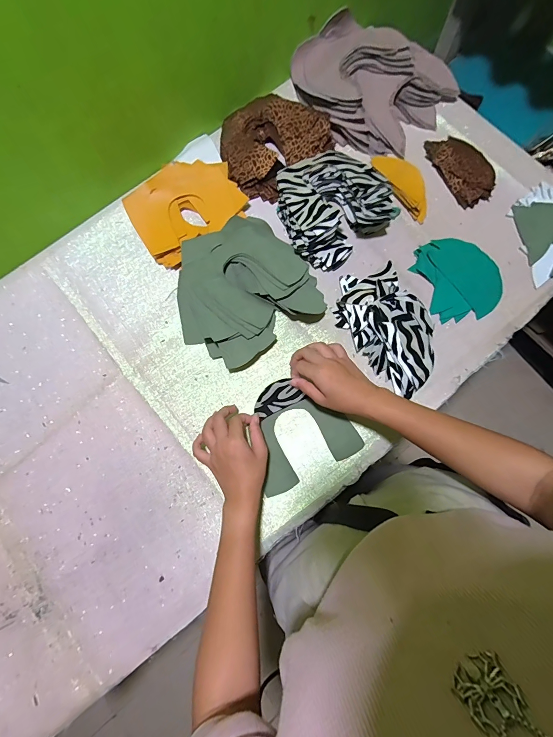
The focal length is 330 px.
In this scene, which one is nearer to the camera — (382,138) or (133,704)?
(382,138)

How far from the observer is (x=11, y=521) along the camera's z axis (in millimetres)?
489

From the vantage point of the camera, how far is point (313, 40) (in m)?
0.604

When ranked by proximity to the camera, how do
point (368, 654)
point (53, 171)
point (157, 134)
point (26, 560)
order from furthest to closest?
point (157, 134) > point (53, 171) > point (26, 560) > point (368, 654)

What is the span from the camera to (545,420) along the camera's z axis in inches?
45.49

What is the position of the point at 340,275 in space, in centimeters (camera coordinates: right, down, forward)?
(10.6, -15.5, 55.4)

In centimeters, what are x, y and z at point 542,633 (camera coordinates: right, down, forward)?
(13.8, 13.8, 17.4)

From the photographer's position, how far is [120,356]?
1.767ft

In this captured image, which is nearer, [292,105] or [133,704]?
[292,105]

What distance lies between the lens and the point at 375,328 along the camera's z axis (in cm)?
49.7

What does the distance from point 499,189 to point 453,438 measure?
46.7cm

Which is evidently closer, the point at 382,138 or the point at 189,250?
the point at 189,250

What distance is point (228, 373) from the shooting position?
527mm

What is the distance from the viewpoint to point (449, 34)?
2.451ft

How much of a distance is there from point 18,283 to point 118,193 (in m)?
0.237

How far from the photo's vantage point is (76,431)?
0.513m

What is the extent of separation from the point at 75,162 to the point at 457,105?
667 millimetres

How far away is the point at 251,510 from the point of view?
1.338 ft

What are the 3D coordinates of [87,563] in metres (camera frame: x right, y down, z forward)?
(-0.266, 0.274, 0.470)

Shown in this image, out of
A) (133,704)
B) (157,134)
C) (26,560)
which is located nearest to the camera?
(26,560)

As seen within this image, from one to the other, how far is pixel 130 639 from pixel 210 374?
1.216ft

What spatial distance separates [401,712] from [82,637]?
1.524 ft

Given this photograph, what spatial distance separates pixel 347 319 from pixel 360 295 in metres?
0.042
